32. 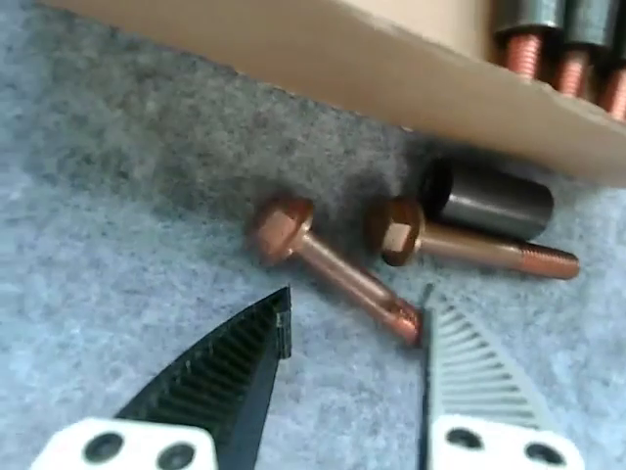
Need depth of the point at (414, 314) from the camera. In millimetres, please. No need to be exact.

It's about 123mm away.

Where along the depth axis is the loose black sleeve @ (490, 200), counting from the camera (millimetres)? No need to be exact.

Maybe 118mm.

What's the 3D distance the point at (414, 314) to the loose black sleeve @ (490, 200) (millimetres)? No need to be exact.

About 37mm, straight-line.

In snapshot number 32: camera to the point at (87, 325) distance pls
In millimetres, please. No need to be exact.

Close to 109mm.

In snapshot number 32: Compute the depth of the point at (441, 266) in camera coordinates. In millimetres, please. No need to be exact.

Somewhere near 132mm.

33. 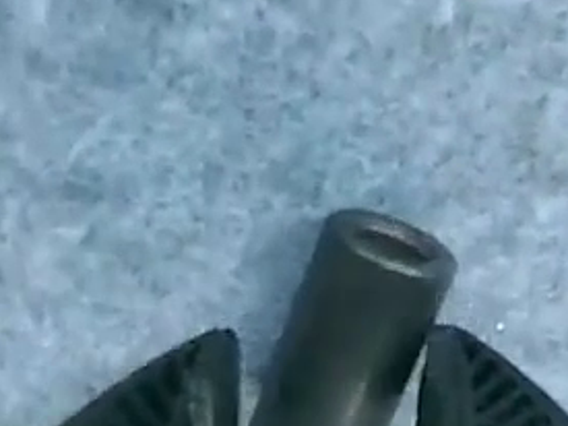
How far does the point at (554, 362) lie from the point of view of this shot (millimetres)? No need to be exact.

135mm or so.

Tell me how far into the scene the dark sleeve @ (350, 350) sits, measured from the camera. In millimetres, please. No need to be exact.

About 114mm.

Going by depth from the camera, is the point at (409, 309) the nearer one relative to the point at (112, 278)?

yes

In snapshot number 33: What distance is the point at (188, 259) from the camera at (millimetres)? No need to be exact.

About 133mm.

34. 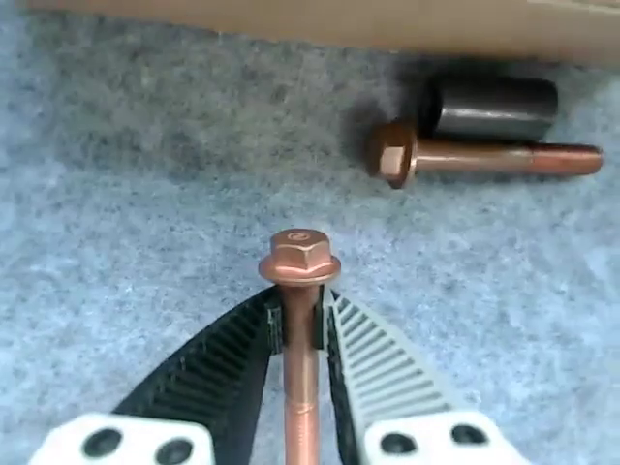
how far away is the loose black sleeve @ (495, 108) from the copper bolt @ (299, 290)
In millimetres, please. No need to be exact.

The distance is about 70mm.

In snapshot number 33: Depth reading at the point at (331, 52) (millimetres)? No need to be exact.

122mm or so.

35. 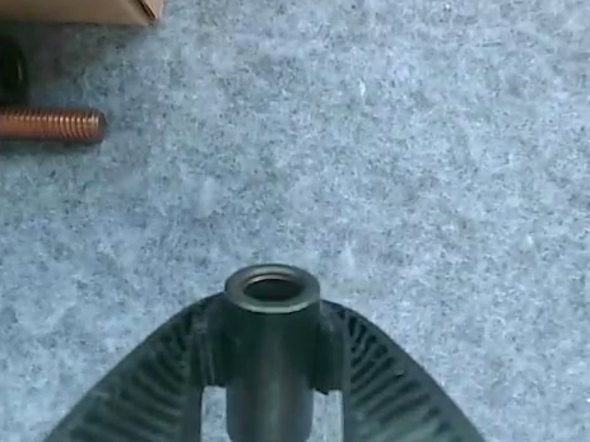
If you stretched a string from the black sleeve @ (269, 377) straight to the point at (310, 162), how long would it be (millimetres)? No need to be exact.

Estimated: 71mm.

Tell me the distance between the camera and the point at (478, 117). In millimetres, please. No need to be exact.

Roughly 162mm.

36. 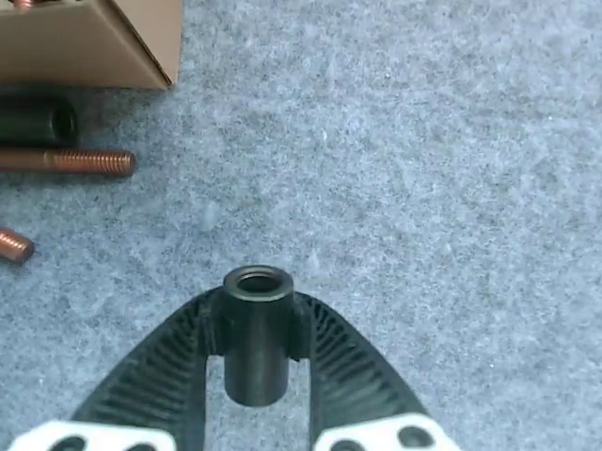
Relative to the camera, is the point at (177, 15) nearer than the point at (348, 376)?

no

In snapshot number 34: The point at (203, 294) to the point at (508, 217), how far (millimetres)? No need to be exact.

Roughly 96mm in a straight line.

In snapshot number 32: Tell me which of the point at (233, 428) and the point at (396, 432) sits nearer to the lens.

That would be the point at (233, 428).

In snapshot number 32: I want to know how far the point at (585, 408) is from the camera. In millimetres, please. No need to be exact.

150mm or so.

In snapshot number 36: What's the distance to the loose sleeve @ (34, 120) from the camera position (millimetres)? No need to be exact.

Around 155mm.

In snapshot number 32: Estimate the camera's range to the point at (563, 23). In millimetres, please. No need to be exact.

Estimated at 119mm.

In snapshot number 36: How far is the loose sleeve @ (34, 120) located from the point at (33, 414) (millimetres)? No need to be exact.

Straight line: 111mm.

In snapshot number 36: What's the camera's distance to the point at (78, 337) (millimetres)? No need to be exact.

Close to 163mm.

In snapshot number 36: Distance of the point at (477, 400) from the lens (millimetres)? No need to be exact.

I'd estimate 158mm.

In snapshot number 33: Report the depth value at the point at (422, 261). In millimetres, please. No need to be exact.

Looks like 112mm.

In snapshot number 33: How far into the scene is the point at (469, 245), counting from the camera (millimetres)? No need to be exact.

130mm, roughly.

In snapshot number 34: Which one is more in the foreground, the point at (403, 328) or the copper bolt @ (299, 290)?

Closer: the copper bolt @ (299, 290)

